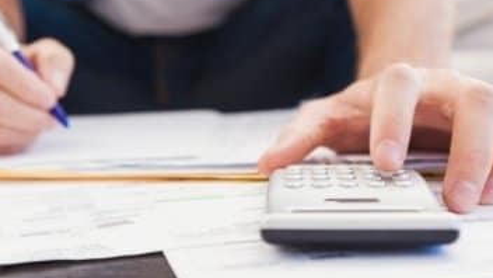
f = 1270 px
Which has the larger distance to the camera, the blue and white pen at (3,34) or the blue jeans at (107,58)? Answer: blue jeans
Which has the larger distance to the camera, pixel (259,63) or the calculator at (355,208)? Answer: pixel (259,63)
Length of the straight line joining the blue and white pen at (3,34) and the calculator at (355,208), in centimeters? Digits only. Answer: 34.7
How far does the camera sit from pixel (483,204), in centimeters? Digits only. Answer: 69.0
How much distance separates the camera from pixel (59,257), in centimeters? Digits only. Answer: 63.3
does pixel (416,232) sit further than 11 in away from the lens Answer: yes
